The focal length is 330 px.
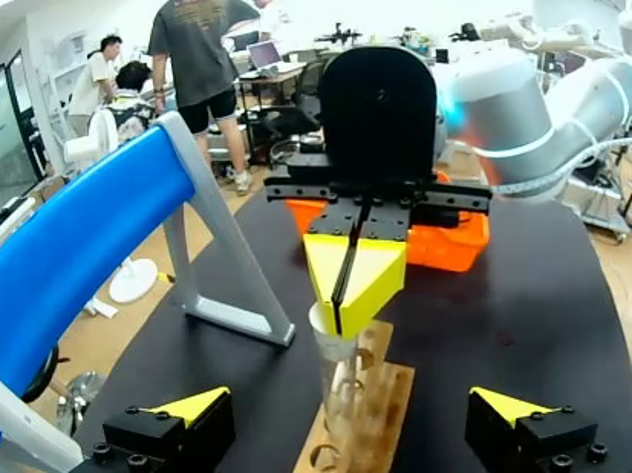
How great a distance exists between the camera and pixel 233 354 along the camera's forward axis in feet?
1.209

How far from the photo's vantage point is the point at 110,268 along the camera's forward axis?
0.635ft

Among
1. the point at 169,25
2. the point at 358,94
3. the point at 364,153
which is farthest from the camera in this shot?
the point at 169,25

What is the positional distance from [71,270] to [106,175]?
70 mm

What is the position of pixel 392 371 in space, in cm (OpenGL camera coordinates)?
(8.0, -14.2, -31.6)

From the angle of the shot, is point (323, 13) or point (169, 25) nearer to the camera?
point (169, 25)

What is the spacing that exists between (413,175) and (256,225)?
42.6cm

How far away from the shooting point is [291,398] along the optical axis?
0.316m

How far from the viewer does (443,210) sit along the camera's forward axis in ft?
0.596

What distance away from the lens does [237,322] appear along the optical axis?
389 millimetres

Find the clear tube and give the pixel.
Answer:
[340,366]

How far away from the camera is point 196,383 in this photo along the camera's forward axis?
0.339m

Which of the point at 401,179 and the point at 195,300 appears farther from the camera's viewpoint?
the point at 195,300

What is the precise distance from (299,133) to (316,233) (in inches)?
89.03

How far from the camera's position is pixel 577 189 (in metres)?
1.545

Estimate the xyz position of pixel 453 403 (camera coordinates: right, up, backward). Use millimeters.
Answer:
(144, -174, -287)

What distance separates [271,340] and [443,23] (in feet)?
16.269

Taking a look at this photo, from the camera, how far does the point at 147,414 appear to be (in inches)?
2.73
